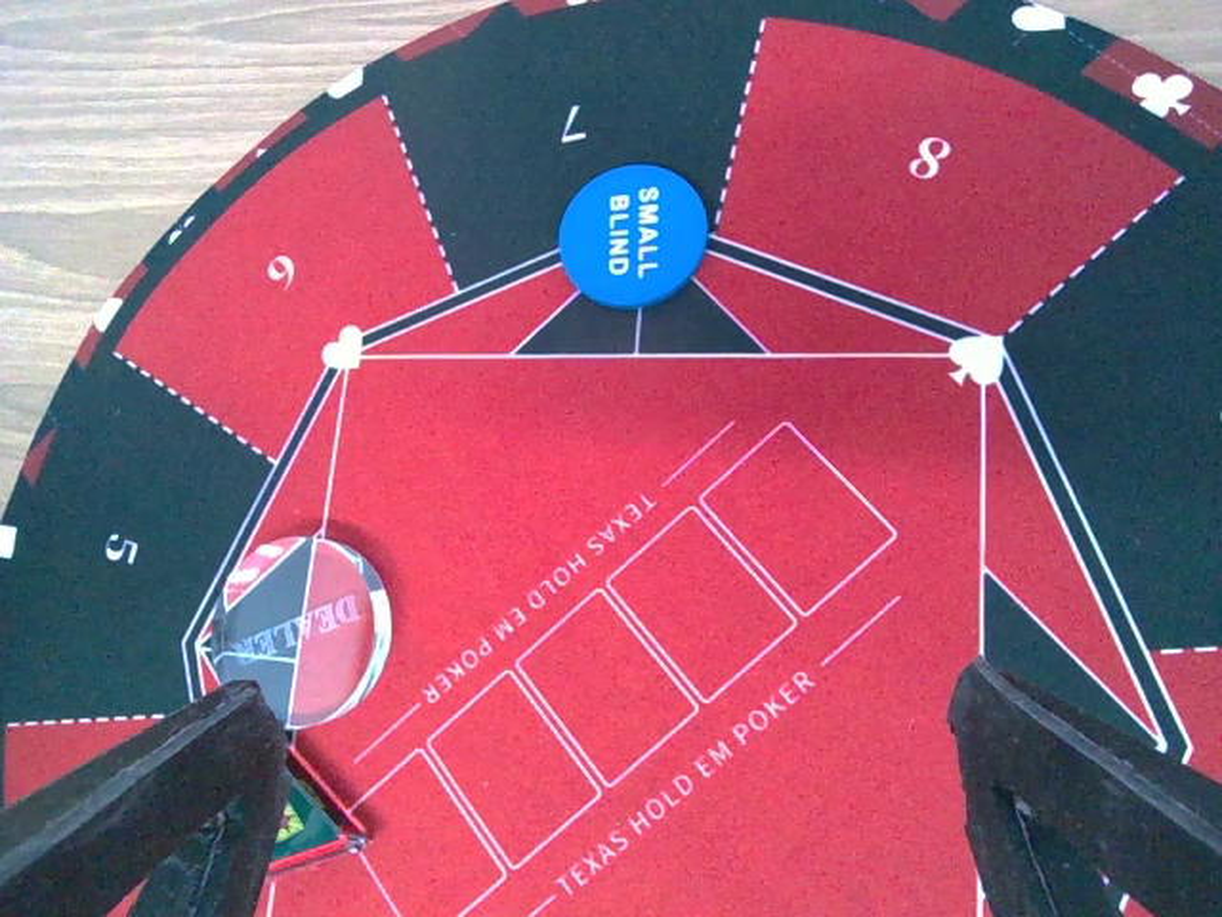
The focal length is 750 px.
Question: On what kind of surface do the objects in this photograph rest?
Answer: They rest on a red and black poker mat, which lies on a surface with a wood-grain appearance.

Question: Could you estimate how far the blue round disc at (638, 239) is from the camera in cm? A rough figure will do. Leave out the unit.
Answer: 24

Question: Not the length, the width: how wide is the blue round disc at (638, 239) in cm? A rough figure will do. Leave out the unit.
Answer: 5

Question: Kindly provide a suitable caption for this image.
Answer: A gripper is positioned above a poker mat bearing small blind and dealer buttons.

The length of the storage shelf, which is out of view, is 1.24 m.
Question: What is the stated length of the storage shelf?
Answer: The stated length of the storage shelf is 1.24 m.

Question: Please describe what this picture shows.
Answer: The picture shows a red and black Texas Hold'em mat with numbered sections, on which there are a blue "SMALL BLIND" disc, a clear "DEALER" disc and a partly hidden item with red edges, while two dark gripper fingers extend in from the lower corners.

